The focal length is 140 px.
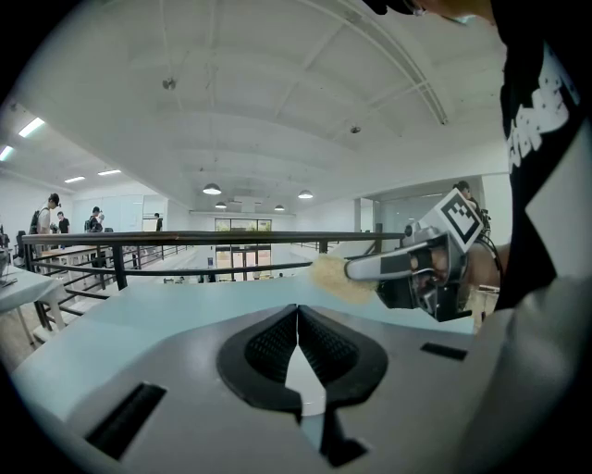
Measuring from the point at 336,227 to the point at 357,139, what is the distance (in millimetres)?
2983

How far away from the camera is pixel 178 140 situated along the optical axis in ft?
8.827

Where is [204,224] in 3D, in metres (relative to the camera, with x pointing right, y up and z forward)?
(-3.898, 0.508, 5.493)

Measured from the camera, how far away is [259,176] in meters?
4.827

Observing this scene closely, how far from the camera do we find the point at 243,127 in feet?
9.227

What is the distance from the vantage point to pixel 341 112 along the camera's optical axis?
7.787 ft

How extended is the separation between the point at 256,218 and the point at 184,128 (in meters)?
4.226

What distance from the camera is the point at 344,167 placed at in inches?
172.38

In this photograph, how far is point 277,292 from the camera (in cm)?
61.9

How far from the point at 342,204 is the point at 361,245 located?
1.940 m

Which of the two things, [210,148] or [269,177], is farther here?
[269,177]

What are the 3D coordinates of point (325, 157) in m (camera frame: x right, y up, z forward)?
(0.997, 2.590, 4.245)

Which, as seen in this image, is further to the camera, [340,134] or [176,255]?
[176,255]

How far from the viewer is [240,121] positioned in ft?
8.582

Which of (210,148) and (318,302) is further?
(210,148)

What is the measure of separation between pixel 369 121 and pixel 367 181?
1684 millimetres

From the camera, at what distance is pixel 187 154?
129.63 inches
